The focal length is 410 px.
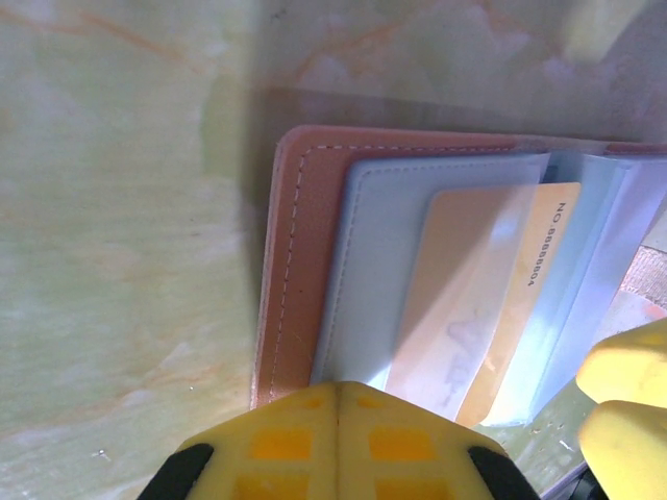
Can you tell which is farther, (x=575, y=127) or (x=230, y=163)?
(x=575, y=127)

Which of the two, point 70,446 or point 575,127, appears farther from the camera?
point 575,127

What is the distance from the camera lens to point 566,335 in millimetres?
136

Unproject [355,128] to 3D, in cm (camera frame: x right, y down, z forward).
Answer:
(0.4, -2.1, 7.0)

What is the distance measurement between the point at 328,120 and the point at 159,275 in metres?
0.04

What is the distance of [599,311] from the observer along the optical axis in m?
0.15

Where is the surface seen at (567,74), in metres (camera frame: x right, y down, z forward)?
(0.060, -0.045, 0.103)

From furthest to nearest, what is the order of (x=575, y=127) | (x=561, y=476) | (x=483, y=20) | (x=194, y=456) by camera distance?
(x=561, y=476) > (x=575, y=127) > (x=483, y=20) > (x=194, y=456)

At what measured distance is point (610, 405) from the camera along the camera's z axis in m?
0.09

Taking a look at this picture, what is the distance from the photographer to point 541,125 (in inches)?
4.17

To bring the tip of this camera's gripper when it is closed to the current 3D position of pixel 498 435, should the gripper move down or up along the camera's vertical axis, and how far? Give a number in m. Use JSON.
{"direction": "down", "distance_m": 0.055}

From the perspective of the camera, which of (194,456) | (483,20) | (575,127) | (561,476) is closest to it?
(194,456)

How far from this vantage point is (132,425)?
0.08 metres

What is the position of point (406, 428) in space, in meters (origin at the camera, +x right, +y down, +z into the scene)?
(0.012, 0.030, 0.069)

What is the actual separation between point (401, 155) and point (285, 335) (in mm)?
41

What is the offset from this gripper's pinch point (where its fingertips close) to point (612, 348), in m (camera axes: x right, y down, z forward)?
(0.071, -0.004, 0.009)

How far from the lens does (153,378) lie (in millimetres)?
74

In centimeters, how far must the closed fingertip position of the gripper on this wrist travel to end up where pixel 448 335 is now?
3.1

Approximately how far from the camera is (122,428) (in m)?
0.07

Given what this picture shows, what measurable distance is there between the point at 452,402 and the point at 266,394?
2.47 inches

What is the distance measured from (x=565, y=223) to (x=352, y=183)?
7.2 centimetres

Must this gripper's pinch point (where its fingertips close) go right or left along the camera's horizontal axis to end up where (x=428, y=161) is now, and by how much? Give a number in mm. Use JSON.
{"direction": "right", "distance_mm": 17}

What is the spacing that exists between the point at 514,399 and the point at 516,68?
10.8 centimetres

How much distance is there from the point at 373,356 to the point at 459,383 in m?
0.04

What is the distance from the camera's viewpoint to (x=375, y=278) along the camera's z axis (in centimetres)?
8.3

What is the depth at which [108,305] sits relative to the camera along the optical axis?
0.06m

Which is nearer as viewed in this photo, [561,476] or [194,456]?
[194,456]
